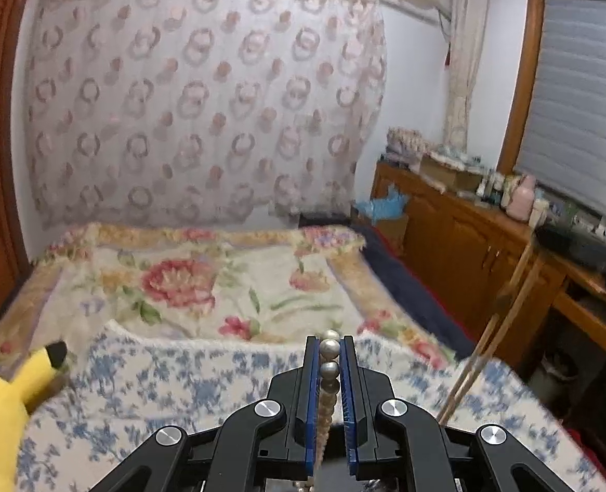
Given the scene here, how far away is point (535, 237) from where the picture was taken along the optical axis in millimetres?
127

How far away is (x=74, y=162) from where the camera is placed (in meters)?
1.521

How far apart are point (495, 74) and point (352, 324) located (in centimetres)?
188.0

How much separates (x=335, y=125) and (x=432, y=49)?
998 mm

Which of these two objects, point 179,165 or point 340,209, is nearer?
point 179,165

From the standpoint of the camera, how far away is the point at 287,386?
0.306ft

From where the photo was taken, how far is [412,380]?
388mm

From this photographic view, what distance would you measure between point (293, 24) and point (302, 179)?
1.035 m

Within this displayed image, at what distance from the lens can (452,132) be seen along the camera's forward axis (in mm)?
1875

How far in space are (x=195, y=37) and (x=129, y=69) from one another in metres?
0.416

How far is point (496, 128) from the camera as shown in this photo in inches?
66.02

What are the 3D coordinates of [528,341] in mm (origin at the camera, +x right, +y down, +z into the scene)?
(1001, 414, 1119)

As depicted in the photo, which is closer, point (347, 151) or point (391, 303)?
point (391, 303)

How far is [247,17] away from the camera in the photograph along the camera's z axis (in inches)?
59.53

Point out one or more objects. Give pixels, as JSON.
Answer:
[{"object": "pearl necklace", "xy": [329, 370]}]

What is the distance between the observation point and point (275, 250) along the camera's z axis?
49.66 inches

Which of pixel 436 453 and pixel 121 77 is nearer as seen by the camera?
pixel 436 453

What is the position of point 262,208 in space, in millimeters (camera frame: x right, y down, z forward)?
(-272, -255, 2133)
